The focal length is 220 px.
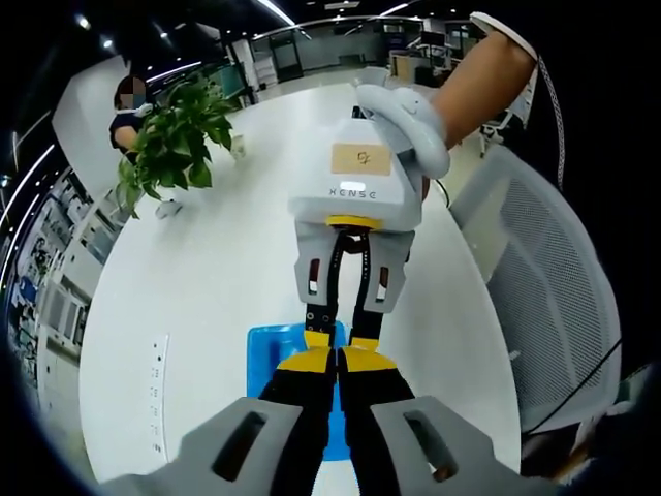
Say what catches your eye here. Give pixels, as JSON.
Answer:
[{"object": "mesh chair", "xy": [537, 280]}]

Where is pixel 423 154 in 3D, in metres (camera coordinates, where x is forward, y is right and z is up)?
(0.084, 0.040, 0.042)

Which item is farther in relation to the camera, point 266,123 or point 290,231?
point 266,123

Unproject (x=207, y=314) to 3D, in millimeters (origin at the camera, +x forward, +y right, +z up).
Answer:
(326, -225, -116)

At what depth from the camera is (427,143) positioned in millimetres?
80

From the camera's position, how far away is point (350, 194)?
85 mm

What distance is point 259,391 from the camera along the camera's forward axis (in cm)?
21.4

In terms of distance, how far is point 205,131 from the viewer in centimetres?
39.9

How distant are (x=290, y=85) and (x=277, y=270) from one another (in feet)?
18.395

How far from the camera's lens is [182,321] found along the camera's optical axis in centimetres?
32.3

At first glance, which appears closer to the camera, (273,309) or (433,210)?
(273,309)

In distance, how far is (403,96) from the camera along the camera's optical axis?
0.253 ft

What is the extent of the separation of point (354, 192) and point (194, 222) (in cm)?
56.5

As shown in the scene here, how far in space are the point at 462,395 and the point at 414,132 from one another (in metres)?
0.291

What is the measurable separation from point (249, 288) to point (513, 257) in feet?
1.485

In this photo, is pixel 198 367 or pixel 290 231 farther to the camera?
pixel 290 231

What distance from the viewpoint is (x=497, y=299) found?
0.310 meters

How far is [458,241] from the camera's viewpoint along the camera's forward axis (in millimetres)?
333
